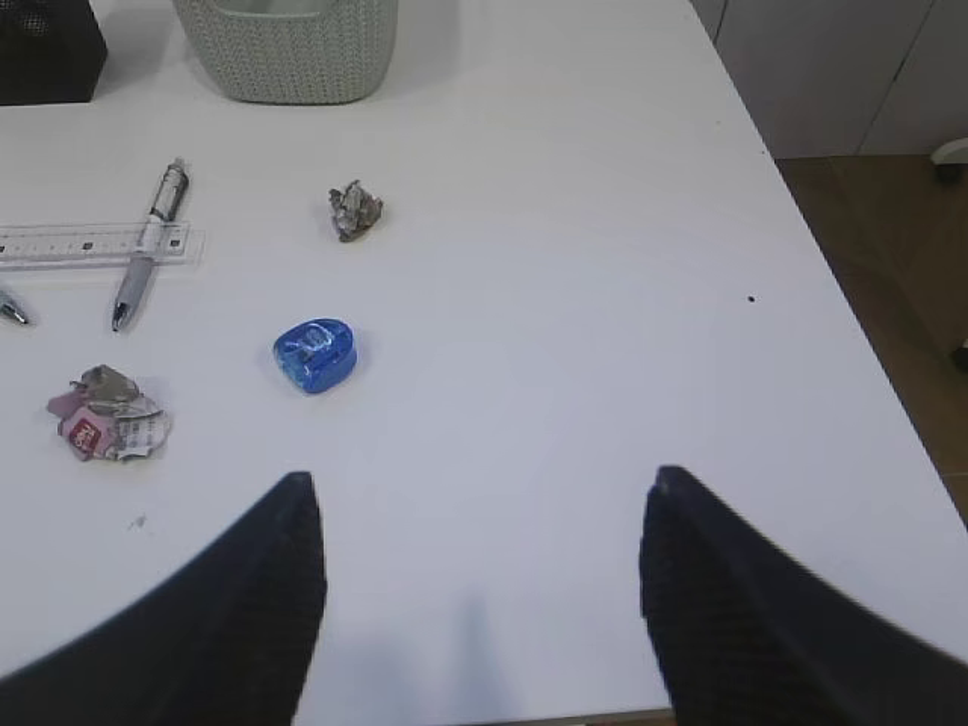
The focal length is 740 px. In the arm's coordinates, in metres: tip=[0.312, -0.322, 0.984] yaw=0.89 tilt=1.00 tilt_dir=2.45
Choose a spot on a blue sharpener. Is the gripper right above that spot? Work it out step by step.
Blue sharpener: at (313, 354)
Where the gripper would land: (459, 686)
Offset right in the picture: about -0.077 m
Offset up in the picture: about 0.158 m
Picture right, in the arm's axes = (cos(yaw), sin(yaw)) = (cos(0.89), sin(0.89)) = (0.629, 0.777)
Picture up, in the arm's axes = (-sin(yaw), cos(yaw)) = (-0.777, 0.629)
Move = offset right * picture right + offset up * picture up = -0.077 * (0.629, 0.777) + 0.158 * (-0.777, 0.629) = (-0.171, 0.040) m
Goal = tip + move = (0.312, -0.322) + (-0.171, 0.040) = (0.141, -0.282) m
Distance to move = sqrt((-0.171)^2 + 0.040^2) = 0.176 m
Lined up (within 0.02 m)? 0.176 >= 0.02, so no
